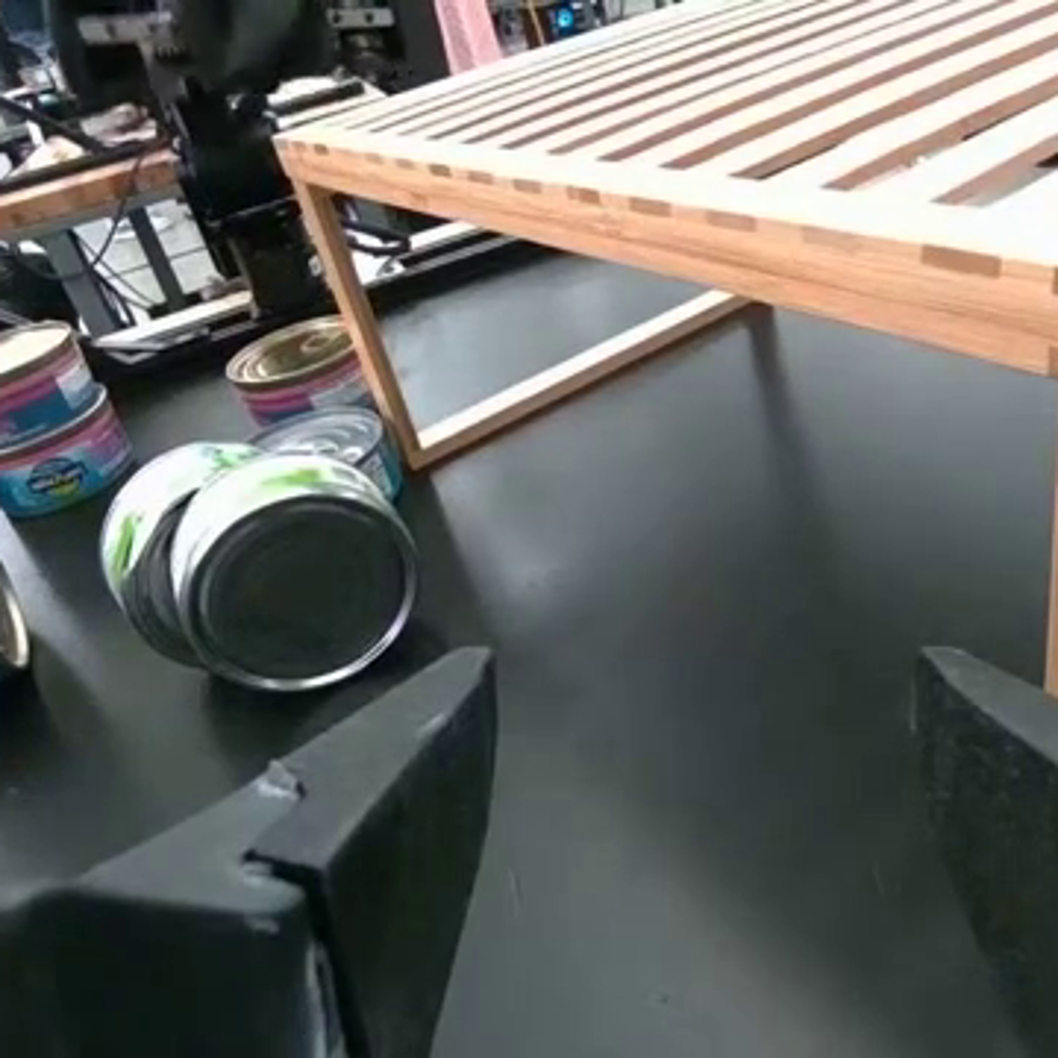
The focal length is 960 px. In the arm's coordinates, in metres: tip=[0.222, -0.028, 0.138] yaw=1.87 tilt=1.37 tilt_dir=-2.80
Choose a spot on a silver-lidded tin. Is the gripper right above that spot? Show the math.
Silver-lidded tin: pixel (289, 553)
Spot straight below the gripper: below the picture
Offset right in the picture ≈ -0.147 m
Offset up in the picture ≈ 0.195 m
Picture right, in the arm's axes = (cos(yaw), sin(yaw)) = (cos(1.87), sin(1.87)) = (-0.295, 0.956)
Picture up, in the arm's axes = (-sin(yaw), cos(yaw)) = (-0.956, -0.295)
Move = offset right × picture right + offset up × picture up = -0.147 × (-0.295, 0.956) + 0.195 × (-0.956, -0.295) = (-0.143, -0.198) m
Target = tip + move = (0.222, -0.028) + (-0.143, -0.198) = (0.079, -0.226) m
Length of the move = √((-0.143)² + (-0.198)²) = 0.244 m
Lined up (within 0.02 m)? 0.244 ≥ 0.02, so no
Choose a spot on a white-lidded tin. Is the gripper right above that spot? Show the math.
White-lidded tin: pixel (154, 498)
Spot straight below the gripper: below the picture
Offset right in the picture ≈ -0.196 m
Offset up in the picture ≈ 0.215 m
Picture right, in the arm's axes = (cos(yaw), sin(yaw)) = (cos(1.87), sin(1.87)) = (-0.295, 0.956)
Picture up, in the arm's axes = (-sin(yaw), cos(yaw)) = (-0.956, -0.295)
Move = offset right × picture right + offset up × picture up = -0.196 × (-0.295, 0.956) + 0.215 × (-0.956, -0.295) = (-0.148, -0.251) m
Target = tip + move = (0.222, -0.028) + (-0.148, -0.251) = (0.074, -0.279) m
Length of the move = √((-0.148)² + (-0.251)²) = 0.291 m
Lined up (within 0.02 m)? 0.291 ≥ 0.02, so no
